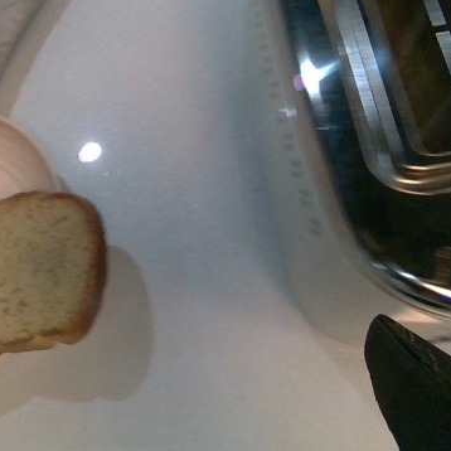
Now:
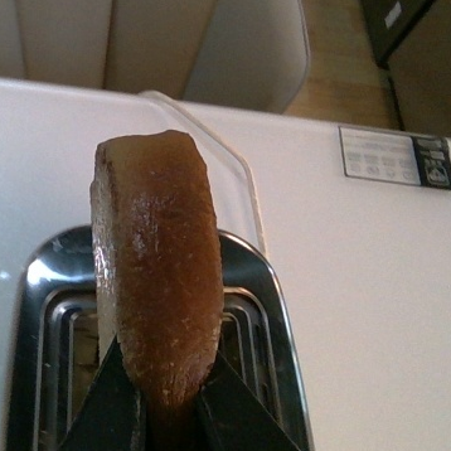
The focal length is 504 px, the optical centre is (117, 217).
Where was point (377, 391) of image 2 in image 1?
out of view
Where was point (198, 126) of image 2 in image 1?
out of view
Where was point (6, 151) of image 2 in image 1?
out of view
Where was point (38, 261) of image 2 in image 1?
out of view
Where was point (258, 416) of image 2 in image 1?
on the gripper
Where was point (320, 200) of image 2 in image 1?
out of view
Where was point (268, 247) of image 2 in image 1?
out of view
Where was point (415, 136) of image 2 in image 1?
out of view
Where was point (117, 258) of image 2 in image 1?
out of view
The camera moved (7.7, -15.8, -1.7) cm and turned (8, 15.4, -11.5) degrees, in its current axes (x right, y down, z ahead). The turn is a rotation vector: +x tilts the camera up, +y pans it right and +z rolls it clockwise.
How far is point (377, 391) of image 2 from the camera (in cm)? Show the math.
In image 1: out of view, so can't triangulate
Estimated depth ≈ 46.2 cm
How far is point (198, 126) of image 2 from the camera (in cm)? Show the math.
In image 1: out of view, so can't triangulate
Estimated depth ≈ 57.6 cm
